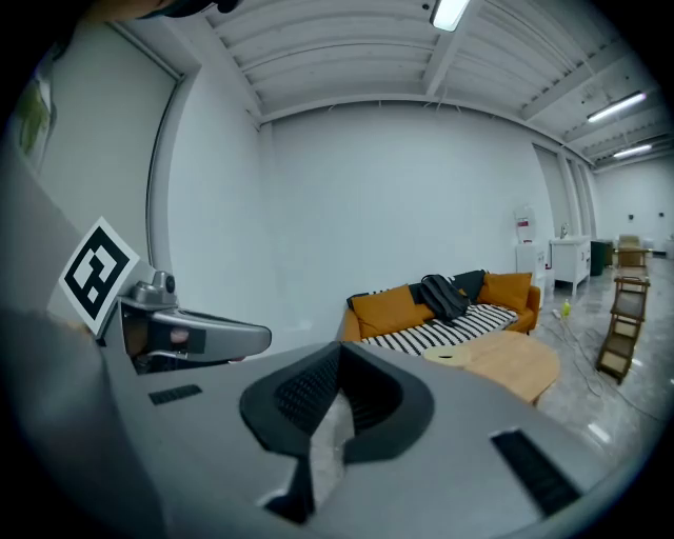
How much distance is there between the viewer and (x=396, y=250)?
4.836ft

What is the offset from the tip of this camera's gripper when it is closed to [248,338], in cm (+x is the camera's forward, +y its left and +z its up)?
(0.4, 6.8, -0.6)

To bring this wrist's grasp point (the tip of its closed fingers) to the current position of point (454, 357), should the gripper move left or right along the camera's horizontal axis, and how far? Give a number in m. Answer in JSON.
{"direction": "right", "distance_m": 0.500}

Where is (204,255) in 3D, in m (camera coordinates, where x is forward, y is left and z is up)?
(0.779, 0.818, 0.060)

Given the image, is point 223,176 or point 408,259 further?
point 408,259

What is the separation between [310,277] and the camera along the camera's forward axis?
5.056ft

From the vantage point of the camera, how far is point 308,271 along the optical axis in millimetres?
1540

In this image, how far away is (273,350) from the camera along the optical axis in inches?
49.56

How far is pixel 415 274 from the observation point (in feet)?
4.834

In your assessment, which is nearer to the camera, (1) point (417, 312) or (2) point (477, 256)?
(1) point (417, 312)

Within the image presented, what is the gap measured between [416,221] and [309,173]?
119.6 centimetres

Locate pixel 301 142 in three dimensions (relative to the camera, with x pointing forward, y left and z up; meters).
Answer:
(1.458, 0.428, 1.354)

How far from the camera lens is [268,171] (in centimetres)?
148.5

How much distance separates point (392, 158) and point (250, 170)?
4.713ft

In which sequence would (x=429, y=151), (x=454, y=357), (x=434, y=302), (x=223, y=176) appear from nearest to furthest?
(x=454, y=357), (x=223, y=176), (x=434, y=302), (x=429, y=151)

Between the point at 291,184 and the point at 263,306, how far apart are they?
123.6 centimetres

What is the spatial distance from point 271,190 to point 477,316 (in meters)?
2.293

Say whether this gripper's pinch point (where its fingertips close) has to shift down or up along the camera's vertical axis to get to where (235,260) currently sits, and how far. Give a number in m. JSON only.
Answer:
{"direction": "up", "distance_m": 0.088}

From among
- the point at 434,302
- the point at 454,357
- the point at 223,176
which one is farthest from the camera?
the point at 434,302

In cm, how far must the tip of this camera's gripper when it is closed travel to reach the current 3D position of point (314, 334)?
162.1

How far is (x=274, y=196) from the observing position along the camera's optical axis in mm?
1520

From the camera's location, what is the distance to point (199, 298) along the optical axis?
2.294 ft

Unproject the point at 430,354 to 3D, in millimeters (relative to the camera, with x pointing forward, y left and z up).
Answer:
(603, -405, -404)

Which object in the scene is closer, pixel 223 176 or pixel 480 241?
pixel 223 176

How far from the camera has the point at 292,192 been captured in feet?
4.935

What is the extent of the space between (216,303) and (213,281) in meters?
0.138

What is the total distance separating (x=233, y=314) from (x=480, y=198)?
2.618m
